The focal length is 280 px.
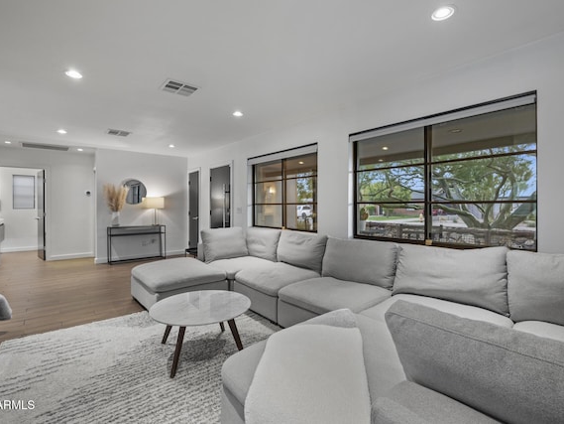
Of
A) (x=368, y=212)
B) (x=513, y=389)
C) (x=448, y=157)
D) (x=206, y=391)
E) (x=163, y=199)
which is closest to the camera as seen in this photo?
(x=513, y=389)

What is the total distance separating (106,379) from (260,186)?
368 cm

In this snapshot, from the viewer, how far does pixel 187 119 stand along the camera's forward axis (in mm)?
4107

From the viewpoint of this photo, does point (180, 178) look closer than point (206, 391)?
No

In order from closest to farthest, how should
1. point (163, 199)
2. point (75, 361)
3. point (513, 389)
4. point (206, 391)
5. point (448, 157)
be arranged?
1. point (513, 389)
2. point (206, 391)
3. point (75, 361)
4. point (448, 157)
5. point (163, 199)

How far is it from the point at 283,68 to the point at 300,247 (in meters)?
2.01

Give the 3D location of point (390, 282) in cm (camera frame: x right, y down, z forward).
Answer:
(101, 66, 264)

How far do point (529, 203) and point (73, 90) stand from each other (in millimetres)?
4495

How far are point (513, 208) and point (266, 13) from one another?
250 cm

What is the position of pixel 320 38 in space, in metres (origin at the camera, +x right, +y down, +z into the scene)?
(0.29, -1.30, 2.12)

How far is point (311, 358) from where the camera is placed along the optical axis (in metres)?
1.07

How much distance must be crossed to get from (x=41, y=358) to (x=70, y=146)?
5.01 meters

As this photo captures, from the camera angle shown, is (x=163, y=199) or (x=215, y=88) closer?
(x=215, y=88)

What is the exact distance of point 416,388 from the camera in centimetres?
86

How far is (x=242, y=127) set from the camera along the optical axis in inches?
178

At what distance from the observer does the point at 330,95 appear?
322 cm

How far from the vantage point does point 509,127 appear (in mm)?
2423

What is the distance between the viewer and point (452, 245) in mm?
2711

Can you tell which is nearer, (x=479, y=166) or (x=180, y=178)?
(x=479, y=166)

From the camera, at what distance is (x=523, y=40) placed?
214cm

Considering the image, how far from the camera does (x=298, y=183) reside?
443cm

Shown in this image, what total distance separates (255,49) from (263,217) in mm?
3189

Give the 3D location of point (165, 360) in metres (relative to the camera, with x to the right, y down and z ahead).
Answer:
(-0.92, 1.17, 2.23)
